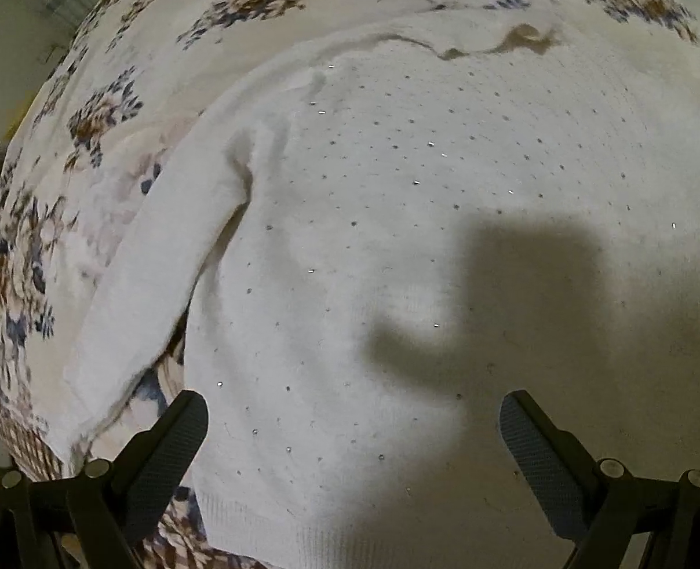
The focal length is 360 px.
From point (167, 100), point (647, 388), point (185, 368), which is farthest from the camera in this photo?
point (167, 100)

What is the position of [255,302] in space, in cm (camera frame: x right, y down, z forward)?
(-7.2, 1.3, 26.5)

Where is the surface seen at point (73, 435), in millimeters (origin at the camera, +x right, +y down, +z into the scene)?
(-327, 178, 295)

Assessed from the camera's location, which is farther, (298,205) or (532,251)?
(298,205)

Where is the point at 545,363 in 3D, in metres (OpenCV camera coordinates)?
(0.131, 0.052, 0.207)

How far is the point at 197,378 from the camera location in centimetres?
27.3

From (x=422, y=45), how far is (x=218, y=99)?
0.216 meters

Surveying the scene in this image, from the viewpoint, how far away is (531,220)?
228 mm

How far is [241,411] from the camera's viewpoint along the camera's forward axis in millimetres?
255

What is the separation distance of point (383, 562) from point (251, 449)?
0.137 m

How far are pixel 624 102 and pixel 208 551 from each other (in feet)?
1.863

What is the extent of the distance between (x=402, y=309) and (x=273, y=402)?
116mm

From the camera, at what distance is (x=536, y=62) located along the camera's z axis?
0.236m

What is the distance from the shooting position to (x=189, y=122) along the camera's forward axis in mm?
333

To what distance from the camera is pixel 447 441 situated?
8.37 inches

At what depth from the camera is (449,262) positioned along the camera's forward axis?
23.5 cm

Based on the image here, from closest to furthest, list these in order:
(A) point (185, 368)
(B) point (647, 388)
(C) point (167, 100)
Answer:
(B) point (647, 388)
(A) point (185, 368)
(C) point (167, 100)

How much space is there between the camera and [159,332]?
0.291 meters

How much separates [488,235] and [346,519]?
23.1 centimetres

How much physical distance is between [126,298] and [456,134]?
1.123 ft

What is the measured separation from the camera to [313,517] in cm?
22.8

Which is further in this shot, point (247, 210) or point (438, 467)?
point (247, 210)

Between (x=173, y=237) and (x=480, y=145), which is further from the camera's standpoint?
(x=173, y=237)
